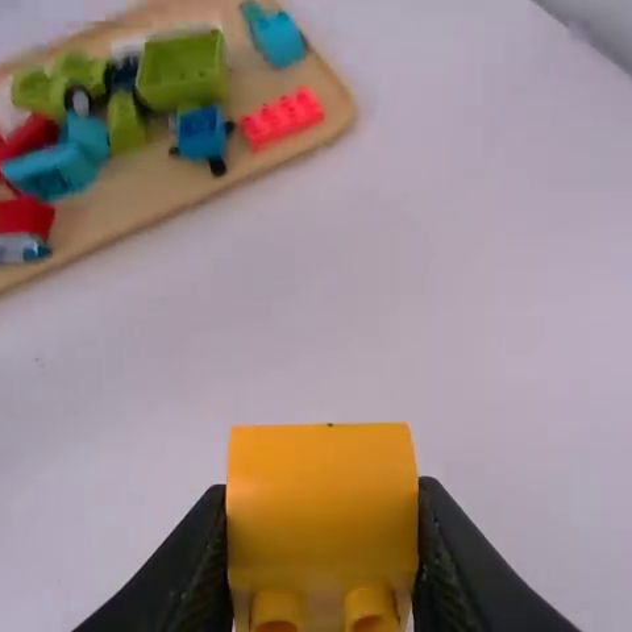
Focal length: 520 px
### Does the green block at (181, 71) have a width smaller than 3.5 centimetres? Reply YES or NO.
NO

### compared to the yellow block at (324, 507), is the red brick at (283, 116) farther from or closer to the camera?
farther

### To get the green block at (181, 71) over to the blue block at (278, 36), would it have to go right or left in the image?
right

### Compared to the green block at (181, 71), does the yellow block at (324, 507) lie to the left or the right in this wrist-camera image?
right

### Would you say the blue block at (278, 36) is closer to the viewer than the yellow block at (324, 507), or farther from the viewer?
farther

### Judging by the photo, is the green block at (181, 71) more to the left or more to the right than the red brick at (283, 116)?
left

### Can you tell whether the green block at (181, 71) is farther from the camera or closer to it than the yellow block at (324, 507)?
farther

